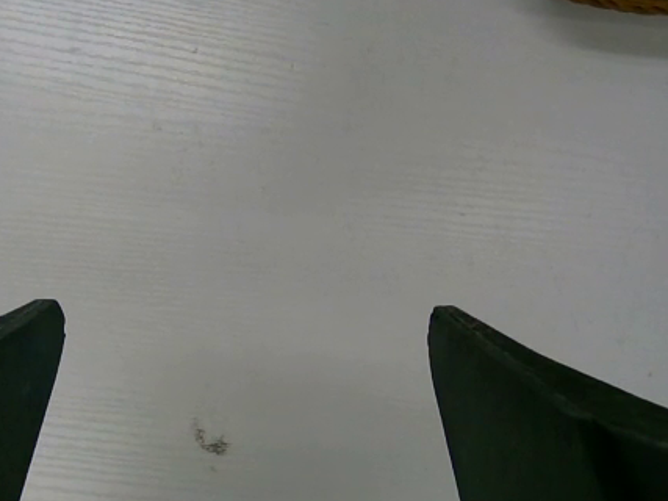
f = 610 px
<question>Kindly provide the distance between point (456, 88) and point (60, 50). [centimeters] Return JSON.</question>
<answer>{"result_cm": 19.4}</answer>
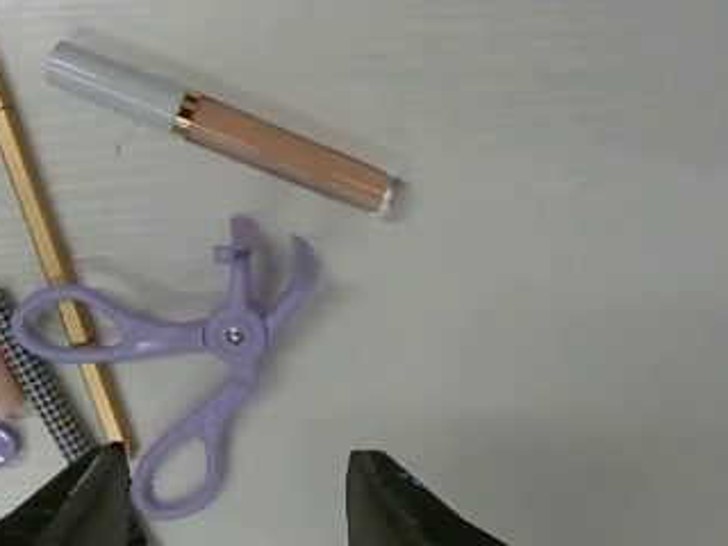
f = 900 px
<question>Kindly provide the distance between point (23, 381) and point (376, 376). [centimeters] Return JSON.</question>
<answer>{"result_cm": 10.8}</answer>
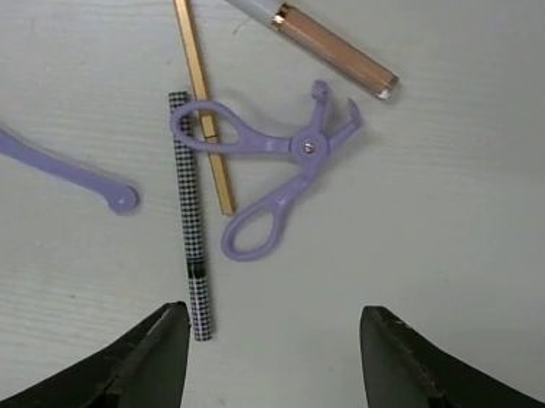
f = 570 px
<question>Kindly provide the distance between point (431, 238) and point (205, 267). [centimeters] Return JSON.</question>
<answer>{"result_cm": 11.8}</answer>
